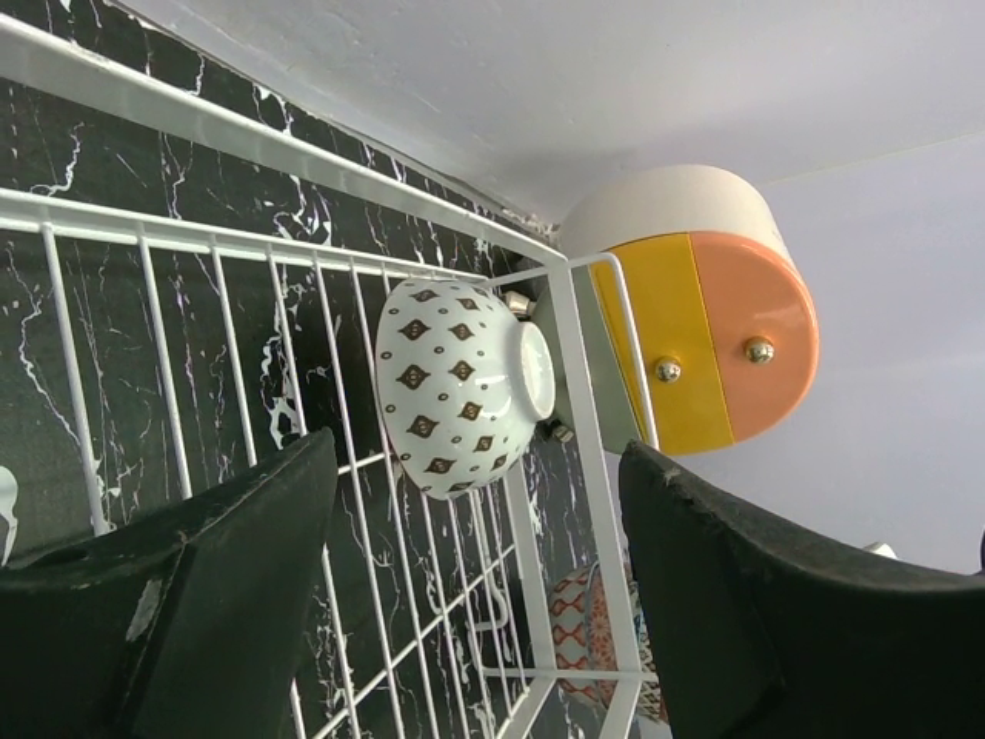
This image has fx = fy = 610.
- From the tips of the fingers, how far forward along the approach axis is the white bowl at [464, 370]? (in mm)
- 91 mm.
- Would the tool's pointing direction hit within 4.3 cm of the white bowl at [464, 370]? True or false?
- False.
